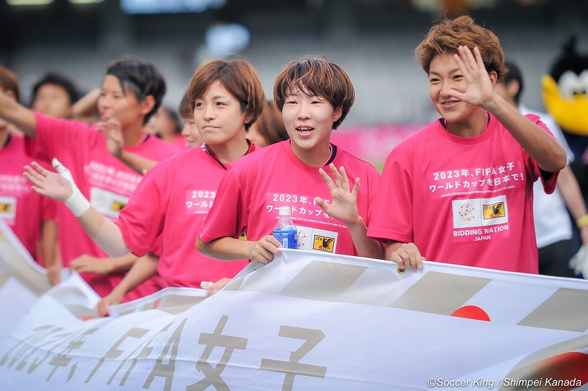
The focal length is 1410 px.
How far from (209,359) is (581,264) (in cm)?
399

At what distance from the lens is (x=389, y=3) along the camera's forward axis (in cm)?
5037

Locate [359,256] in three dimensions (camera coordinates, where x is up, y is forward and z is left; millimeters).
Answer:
(-263, 6102, -284)

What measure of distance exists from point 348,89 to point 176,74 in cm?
4362

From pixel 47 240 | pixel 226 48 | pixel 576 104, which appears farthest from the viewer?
pixel 226 48

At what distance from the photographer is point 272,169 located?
626 centimetres

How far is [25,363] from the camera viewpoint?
290 inches

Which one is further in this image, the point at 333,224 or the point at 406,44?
the point at 406,44

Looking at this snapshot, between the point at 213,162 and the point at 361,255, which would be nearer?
the point at 361,255

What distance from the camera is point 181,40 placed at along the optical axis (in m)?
50.7

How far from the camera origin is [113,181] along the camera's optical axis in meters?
9.09

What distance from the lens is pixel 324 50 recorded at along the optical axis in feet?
162

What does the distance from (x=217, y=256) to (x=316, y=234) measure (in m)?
0.48

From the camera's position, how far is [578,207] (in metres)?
10.4

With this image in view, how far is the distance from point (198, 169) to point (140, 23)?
145 ft

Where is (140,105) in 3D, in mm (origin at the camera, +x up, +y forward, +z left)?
(598, 9336, 1020)

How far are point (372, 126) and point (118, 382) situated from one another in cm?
3339

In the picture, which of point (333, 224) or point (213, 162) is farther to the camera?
point (213, 162)

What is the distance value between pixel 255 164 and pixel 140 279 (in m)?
2.10

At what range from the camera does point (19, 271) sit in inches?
387

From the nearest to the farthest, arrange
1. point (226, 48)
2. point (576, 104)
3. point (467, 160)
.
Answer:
point (467, 160), point (576, 104), point (226, 48)

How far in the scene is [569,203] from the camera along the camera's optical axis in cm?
1046

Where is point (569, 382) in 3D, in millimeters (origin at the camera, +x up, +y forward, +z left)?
(-668, 5031, -984)
